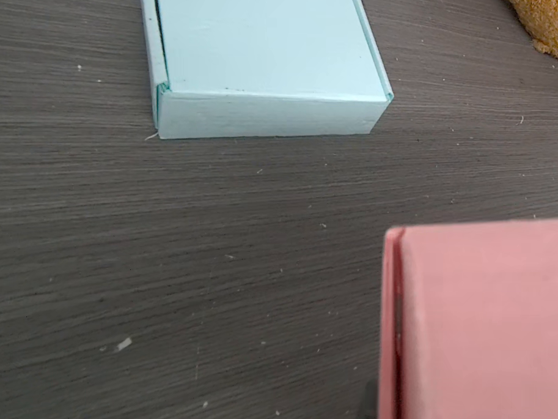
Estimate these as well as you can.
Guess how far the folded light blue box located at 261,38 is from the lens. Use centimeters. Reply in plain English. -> From where the picture was taken, the folded light blue box located at 261,38 is about 27.4 centimeters away.
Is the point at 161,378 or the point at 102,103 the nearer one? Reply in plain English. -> Of the point at 102,103 and the point at 161,378, the one nearer the lens is the point at 161,378.
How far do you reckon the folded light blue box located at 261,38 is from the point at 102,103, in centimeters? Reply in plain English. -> In the real scene, the folded light blue box located at 261,38 and the point at 102,103 are separated by 9.9 centimeters, point to point.
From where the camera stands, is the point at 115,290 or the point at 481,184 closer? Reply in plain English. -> Measured from the camera, the closer of the point at 115,290 and the point at 481,184 is the point at 115,290.
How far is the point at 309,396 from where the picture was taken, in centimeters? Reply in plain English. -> The distance from the camera to the point at 309,396 is 23.8 centimeters.
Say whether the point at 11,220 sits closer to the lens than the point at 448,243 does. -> no
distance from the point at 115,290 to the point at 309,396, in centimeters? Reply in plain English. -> In the real scene, the point at 115,290 and the point at 309,396 are separated by 11.2 centimeters, point to point.
